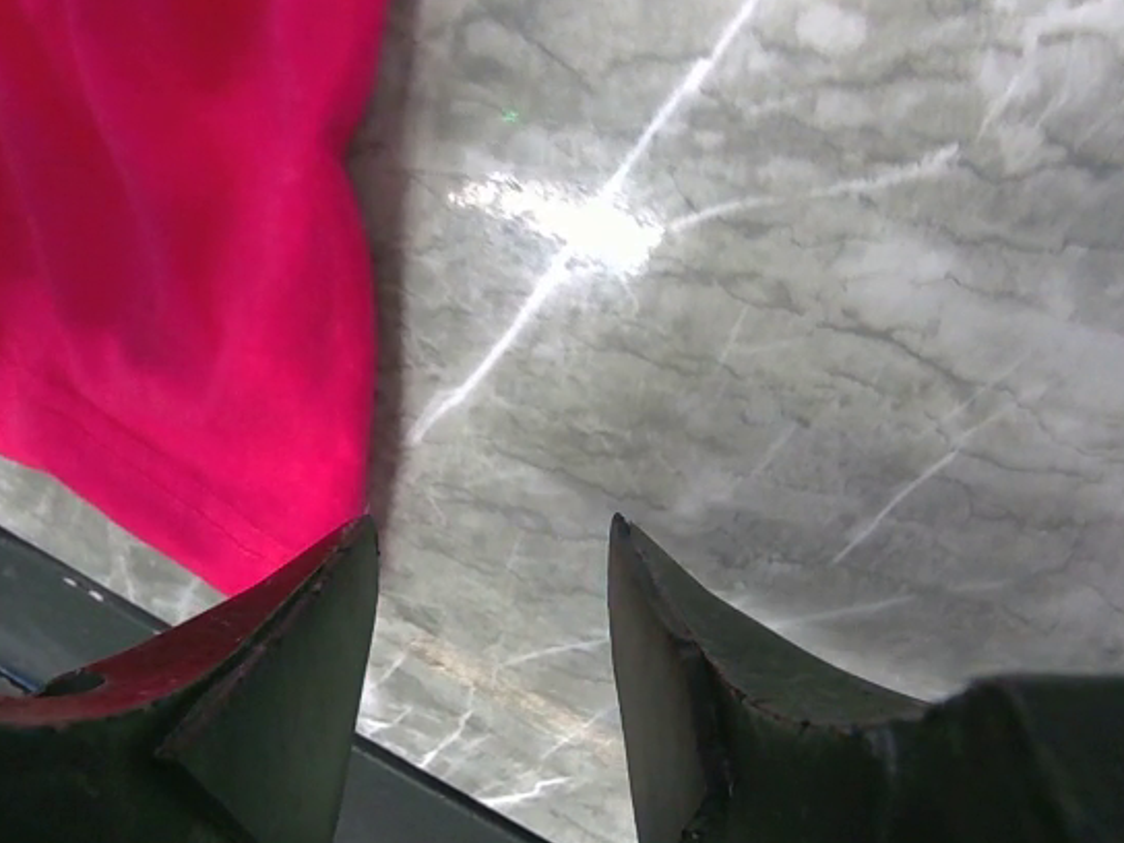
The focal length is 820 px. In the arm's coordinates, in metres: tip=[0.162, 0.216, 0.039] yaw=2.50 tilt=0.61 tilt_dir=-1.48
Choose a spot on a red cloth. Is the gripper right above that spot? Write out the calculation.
Red cloth: at (100, 207)
Going straight down, the gripper lands at: (555, 471)
Offset right in the image ≈ -0.109 m
Offset up in the image ≈ 0.051 m
Image right, in the arm's axes = (cos(yaw), sin(yaw)) = (cos(2.50), sin(2.50)) = (-0.801, 0.598)
Image up, in the arm's axes = (-sin(yaw), cos(yaw)) = (-0.598, -0.801)
Move = offset right × image right + offset up × image up = -0.109 × (-0.801, 0.598) + 0.051 × (-0.598, -0.801) = (0.057, -0.106) m
Goal = tip + move = (0.162, 0.216) + (0.057, -0.106) = (0.219, 0.110) m
Distance to move = √(0.057² + (-0.106)²) = 0.120 m
Lined up (within 0.02 m)? 0.120 ≥ 0.02, so no
